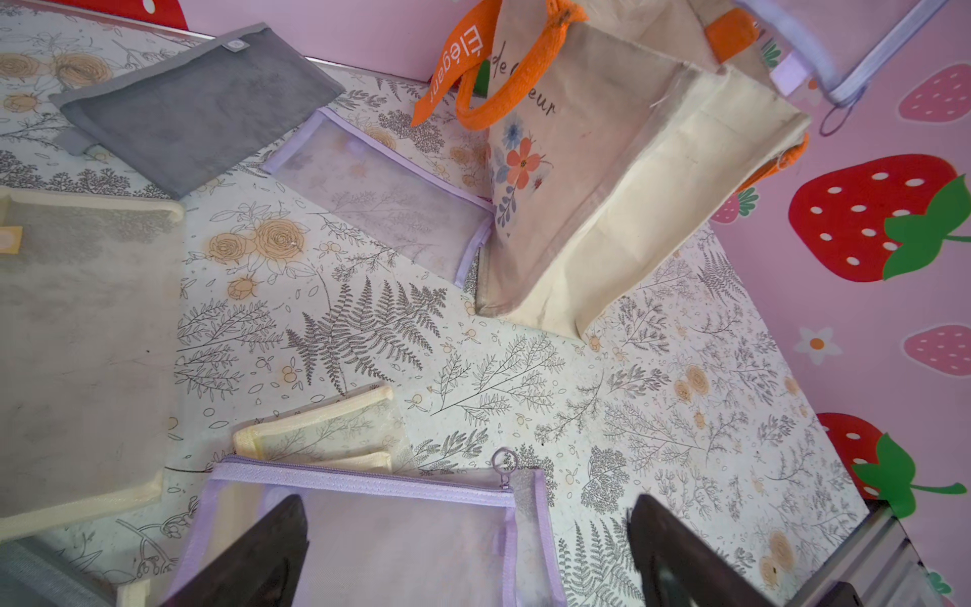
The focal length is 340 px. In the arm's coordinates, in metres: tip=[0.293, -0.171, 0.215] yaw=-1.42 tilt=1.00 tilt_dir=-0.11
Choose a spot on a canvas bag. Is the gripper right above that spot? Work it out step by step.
Canvas bag: pixel (642, 129)
Going straight down, the gripper lands at: (376, 507)
Offset right in the picture ≈ 0.110 m
Offset up in the picture ≈ 0.195 m
Picture right, in the arm's axes = (cos(yaw), sin(yaw)) = (cos(-1.42), sin(-1.42)) = (0.150, -0.989)
Picture up, in the arm's axes = (-sin(yaw), cos(yaw)) = (0.989, 0.150)
Move = offset right × picture right + offset up × picture up = 0.110 × (0.150, -0.989) + 0.195 × (0.989, 0.150) = (0.209, -0.080) m
Goal = tip + move = (0.293, -0.171) + (0.209, -0.080) = (0.502, -0.251) m
Distance to move = √(0.209² + (-0.080)²) = 0.224 m
Lined up (within 0.02 m)? 0.224 ≥ 0.02, so no
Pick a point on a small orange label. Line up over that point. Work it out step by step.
Small orange label: pixel (467, 47)
Going straight down, the gripper lands at: (376, 507)
Offset right in the picture ≈ 0.020 m
Offset up in the picture ≈ 0.364 m
Picture right, in the arm's axes = (cos(yaw), sin(yaw)) = (cos(-1.42), sin(-1.42)) = (0.150, -0.989)
Picture up, in the arm's axes = (-sin(yaw), cos(yaw)) = (0.989, 0.150)
Move = offset right × picture right + offset up × picture up = 0.020 × (0.150, -0.989) + 0.364 × (0.989, 0.150) = (0.363, 0.035) m
Goal = tip + move = (0.293, -0.171) + (0.363, 0.035) = (0.656, -0.136) m
Distance to move = √(0.363² + 0.035²) = 0.365 m
Lined up already (within 0.02 m)? 0.365 ≥ 0.02, so no
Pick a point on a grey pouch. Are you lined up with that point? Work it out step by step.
Grey pouch: pixel (183, 117)
Going straight down, the gripper lands at: (376, 507)
Offset right in the picture ≈ -0.225 m
Offset up in the picture ≈ 0.316 m
Picture right, in the arm's axes = (cos(yaw), sin(yaw)) = (cos(-1.42), sin(-1.42)) = (0.150, -0.989)
Picture up, in the arm's axes = (-sin(yaw), cos(yaw)) = (0.989, 0.150)
Move = offset right × picture right + offset up × picture up = -0.225 × (0.150, -0.989) + 0.316 × (0.989, 0.150) = (0.279, 0.270) m
Goal = tip + move = (0.293, -0.171) + (0.279, 0.270) = (0.572, 0.099) m
Distance to move = √(0.279² + 0.270²) = 0.388 m
Lined up (within 0.02 m)? 0.388 ≥ 0.02, so no
